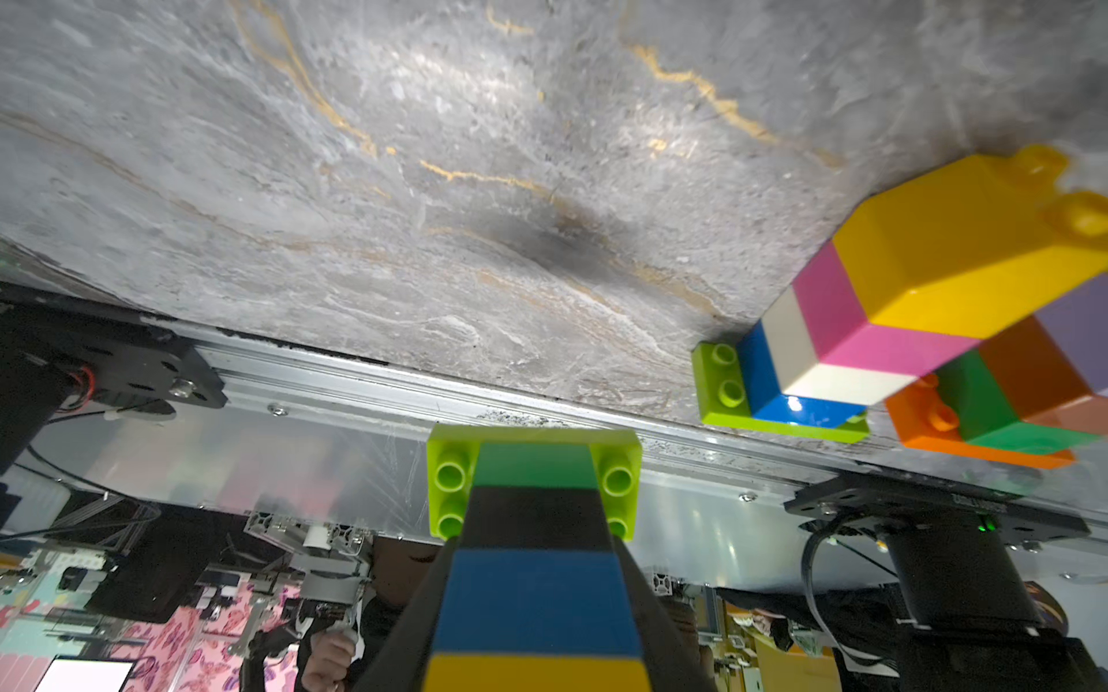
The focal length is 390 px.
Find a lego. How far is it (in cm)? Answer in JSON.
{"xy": [964, 248], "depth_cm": 9.1}
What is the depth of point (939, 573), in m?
0.259
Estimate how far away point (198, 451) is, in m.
0.356
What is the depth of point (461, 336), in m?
0.182
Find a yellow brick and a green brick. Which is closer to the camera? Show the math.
Yellow brick: at (594, 669), depth: about 5.6 cm
Green brick: at (513, 465), depth: about 9.6 cm
Compare the depths: 5.6 < 9.6
Answer: yellow brick
